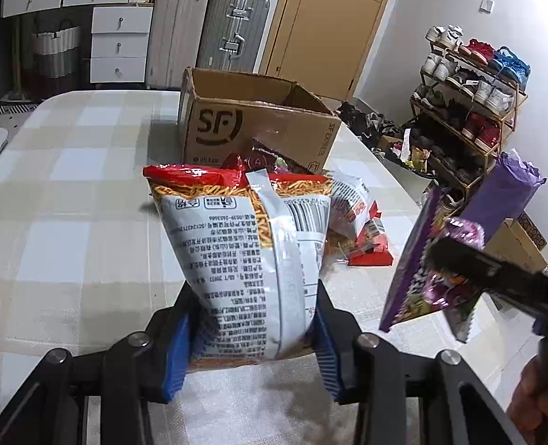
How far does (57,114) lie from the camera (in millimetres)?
455

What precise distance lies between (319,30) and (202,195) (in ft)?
11.154

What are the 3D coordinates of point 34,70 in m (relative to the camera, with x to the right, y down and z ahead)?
(-1.785, -1.137, 1.327)

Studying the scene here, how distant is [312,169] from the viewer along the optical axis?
0.502m

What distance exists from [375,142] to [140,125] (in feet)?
7.039

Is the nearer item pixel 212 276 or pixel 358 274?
pixel 212 276

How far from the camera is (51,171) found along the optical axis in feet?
1.107

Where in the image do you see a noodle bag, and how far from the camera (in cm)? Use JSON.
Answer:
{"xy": [248, 245], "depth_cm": 9.3}

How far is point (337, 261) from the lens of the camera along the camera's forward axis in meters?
0.382

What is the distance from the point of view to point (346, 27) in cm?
270.7

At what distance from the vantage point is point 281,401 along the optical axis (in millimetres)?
231

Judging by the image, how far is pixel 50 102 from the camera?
484 mm

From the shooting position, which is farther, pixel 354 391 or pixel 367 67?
pixel 367 67

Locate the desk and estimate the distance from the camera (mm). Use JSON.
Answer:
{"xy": [44, 207], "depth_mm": 289}

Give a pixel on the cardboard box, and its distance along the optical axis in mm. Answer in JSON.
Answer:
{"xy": [258, 124], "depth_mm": 405}

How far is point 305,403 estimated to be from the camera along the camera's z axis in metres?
0.235

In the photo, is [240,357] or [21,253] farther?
[21,253]

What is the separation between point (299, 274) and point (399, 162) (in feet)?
4.701

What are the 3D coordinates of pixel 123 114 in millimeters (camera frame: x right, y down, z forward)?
(-319, -230, 515)

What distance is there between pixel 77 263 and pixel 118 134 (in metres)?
0.301
